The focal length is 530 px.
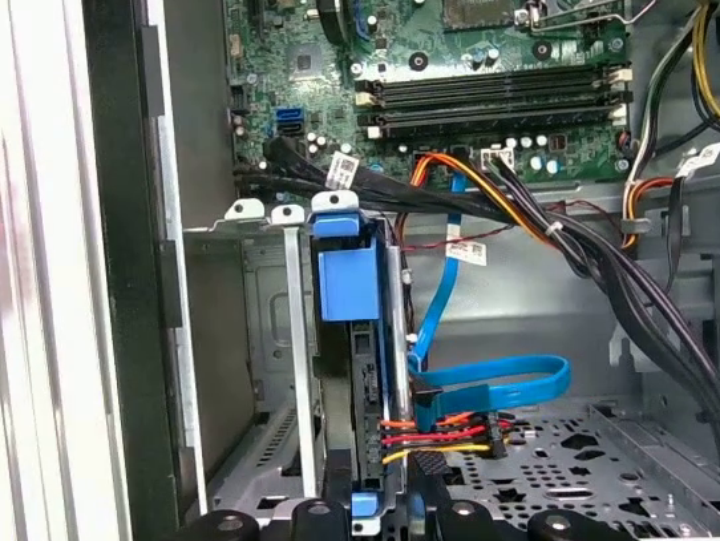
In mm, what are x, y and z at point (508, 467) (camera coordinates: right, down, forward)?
(77, 102, 275)

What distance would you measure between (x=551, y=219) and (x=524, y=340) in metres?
0.106

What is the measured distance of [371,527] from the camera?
0.200 m

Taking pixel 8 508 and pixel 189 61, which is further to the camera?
pixel 8 508

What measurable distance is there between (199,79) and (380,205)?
12.0 centimetres

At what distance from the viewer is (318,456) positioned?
209 millimetres

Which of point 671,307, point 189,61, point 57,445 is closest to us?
point 671,307

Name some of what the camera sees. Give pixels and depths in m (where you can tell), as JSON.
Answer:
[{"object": "flat blue data cable", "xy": [498, 383]}, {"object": "motherboard", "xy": [457, 25], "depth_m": 0.325}]

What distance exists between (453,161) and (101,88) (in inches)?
7.04

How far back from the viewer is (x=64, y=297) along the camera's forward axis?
1.215 ft

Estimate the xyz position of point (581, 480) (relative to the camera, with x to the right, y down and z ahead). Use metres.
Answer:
(0.107, 0.101, 0.254)

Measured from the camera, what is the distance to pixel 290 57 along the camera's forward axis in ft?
1.093

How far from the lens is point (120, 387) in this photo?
187 mm

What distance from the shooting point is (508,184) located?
284mm

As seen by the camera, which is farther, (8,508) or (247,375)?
(8,508)

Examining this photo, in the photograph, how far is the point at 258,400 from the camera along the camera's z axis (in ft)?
1.167

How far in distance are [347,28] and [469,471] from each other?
0.253 metres

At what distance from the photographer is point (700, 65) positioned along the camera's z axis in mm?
294
